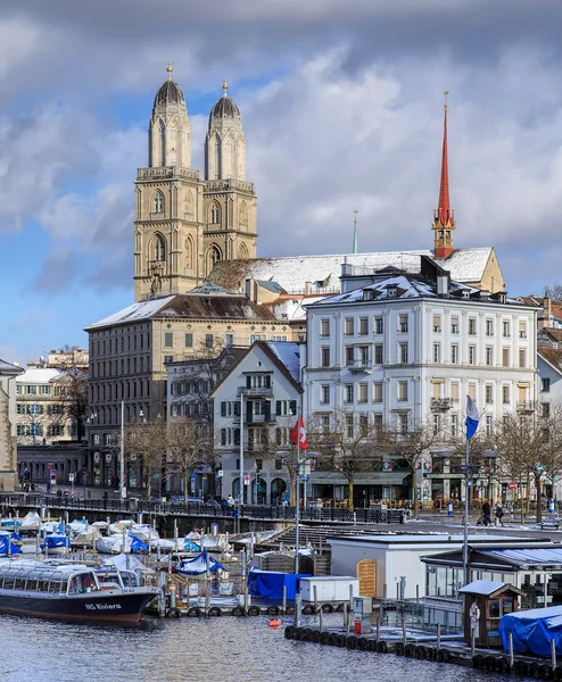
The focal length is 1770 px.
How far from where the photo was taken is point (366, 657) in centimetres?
6231

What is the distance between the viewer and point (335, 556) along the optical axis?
78875 millimetres

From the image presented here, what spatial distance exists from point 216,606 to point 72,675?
1521 centimetres

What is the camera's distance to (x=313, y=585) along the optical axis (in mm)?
75000

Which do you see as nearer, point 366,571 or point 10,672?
point 10,672

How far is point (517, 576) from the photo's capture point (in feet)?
212

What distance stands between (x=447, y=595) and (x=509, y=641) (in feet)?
33.9

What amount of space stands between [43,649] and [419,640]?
49.6 ft

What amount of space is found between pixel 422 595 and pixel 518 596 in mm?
15049

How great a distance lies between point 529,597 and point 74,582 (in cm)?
2165

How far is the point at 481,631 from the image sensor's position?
6122 centimetres

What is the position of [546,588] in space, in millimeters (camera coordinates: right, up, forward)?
(9735, -9068, 64812)

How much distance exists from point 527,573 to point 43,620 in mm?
23323

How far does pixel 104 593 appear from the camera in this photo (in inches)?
2945

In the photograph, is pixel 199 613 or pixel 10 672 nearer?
pixel 10 672

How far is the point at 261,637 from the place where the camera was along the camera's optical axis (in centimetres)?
6894

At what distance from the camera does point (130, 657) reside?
65562 mm

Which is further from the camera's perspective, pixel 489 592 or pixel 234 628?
pixel 234 628

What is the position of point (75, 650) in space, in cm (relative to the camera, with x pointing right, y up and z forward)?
(-784, -1183, 6750)

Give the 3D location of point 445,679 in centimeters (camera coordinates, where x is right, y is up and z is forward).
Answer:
(536, -1103, 5766)

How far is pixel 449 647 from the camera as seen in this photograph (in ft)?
198
